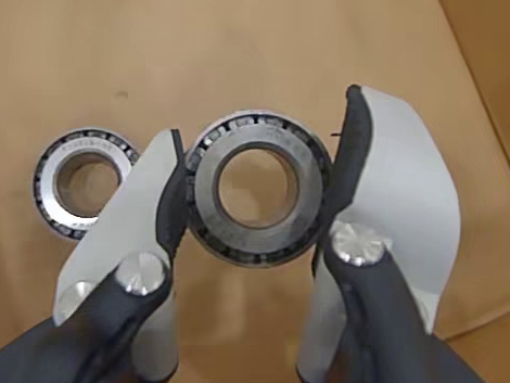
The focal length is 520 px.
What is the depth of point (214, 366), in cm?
17.0
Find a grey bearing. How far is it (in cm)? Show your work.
Position in the image: (276, 243)
Opposite edges: (242, 264), (266, 111)
Span in the image = √((266 - 242)² + (264 - 111)²) = 155 px
Physical span ≈ 3.6 cm
Depth = focal length · physical span / span in the image = 520 · 3.6 / 155 = 12.1 cm
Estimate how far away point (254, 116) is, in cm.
12.5
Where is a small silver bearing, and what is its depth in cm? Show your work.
Position in the image: (73, 152)
Opposite edges: (44, 220), (109, 131)
Span in the image = √((109 - 44)² + (220 - 131)²) = 110 px
Physical span ≈ 3.5 cm
Depth = focal length · physical span / span in the image = 520 · 3.5 / 110 = 16.5 cm
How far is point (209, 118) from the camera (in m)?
0.183
